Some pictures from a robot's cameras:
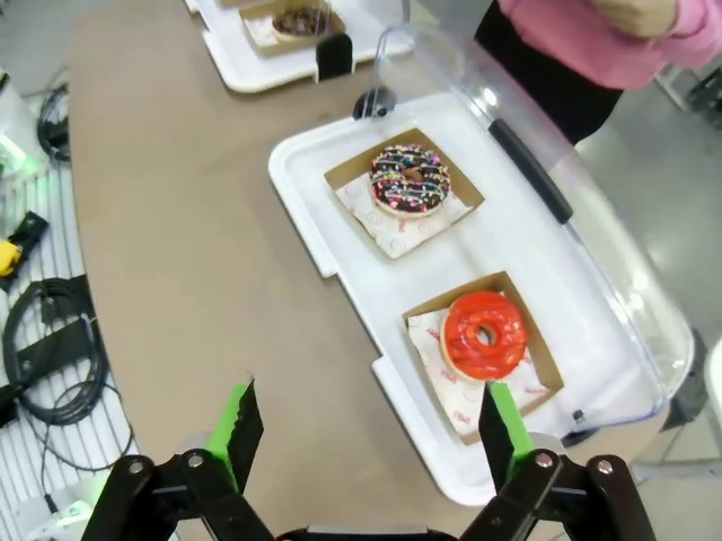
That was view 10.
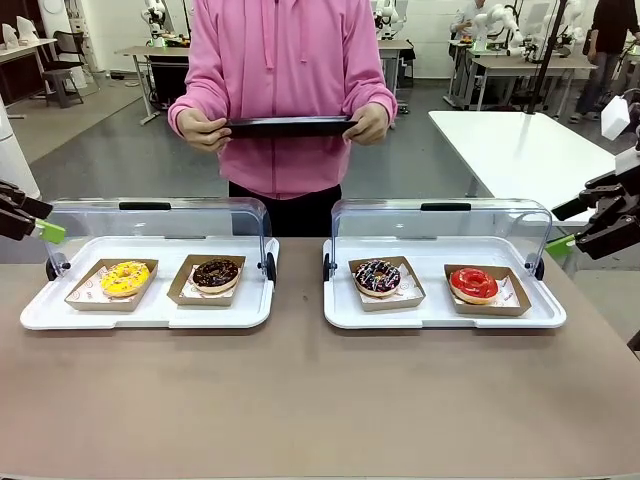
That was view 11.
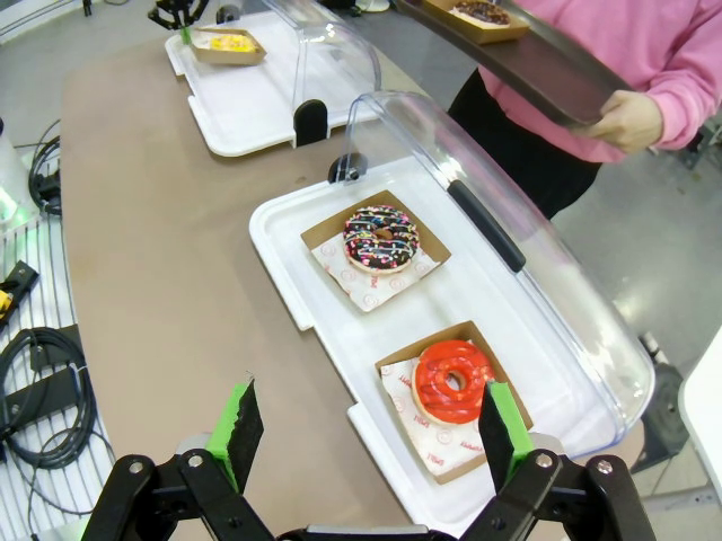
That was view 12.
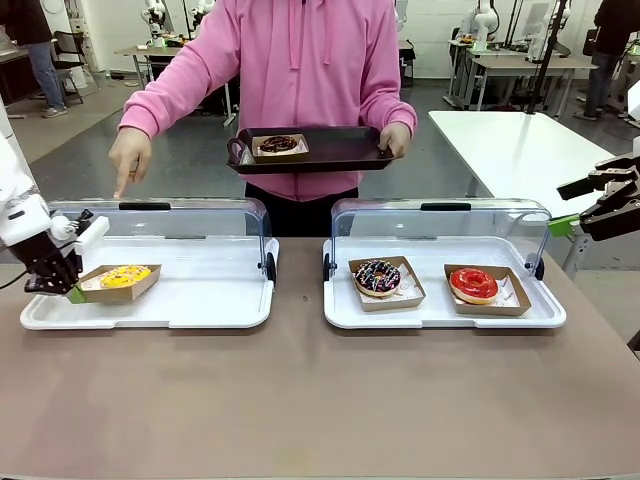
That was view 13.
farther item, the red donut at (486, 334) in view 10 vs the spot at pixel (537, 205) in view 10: spot at pixel (537, 205) in view 10
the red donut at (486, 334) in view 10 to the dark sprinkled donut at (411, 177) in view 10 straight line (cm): 19
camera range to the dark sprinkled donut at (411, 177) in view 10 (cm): 46
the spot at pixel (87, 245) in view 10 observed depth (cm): 42
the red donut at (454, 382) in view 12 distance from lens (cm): 42
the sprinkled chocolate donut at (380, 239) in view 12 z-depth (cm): 49
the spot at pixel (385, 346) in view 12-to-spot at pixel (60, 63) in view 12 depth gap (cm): 136
